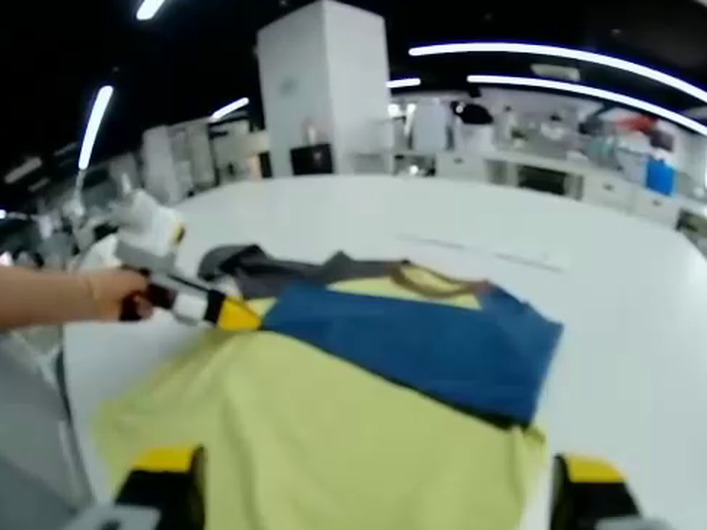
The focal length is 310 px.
i need the depth for the spot at pixel (x=277, y=168)
(1) 9.0 m
(2) 5.4 m
(3) 3.3 m

3

Please tell me whether the spot at pixel (x=432, y=357) or the spot at pixel (x=312, y=93) is farther from the camera.
(1) the spot at pixel (x=432, y=357)
(2) the spot at pixel (x=312, y=93)

2

What's the distance to the spot at pixel (x=618, y=300) from the camera position?
(1) 0.5 m
(2) 0.2 m
(3) 0.3 m
(4) 0.1 m

3

Please compute the straight-line distance between the spot at pixel (x=309, y=492) and the spot at pixel (x=596, y=157).
(1) 25.4 m
(2) 12.4 m
(3) 6.1 m

3

Which of the two, the spot at pixel (x=309, y=492) or the spot at pixel (x=596, y=157), is further from the camera?
(1) the spot at pixel (x=596, y=157)
(2) the spot at pixel (x=309, y=492)

1

How far away does the spot at pixel (x=490, y=120) sit from the point where this was shot?
(1) 0.9 m
(2) 1.9 m
(3) 0.4 m
(4) 4.0 m

4

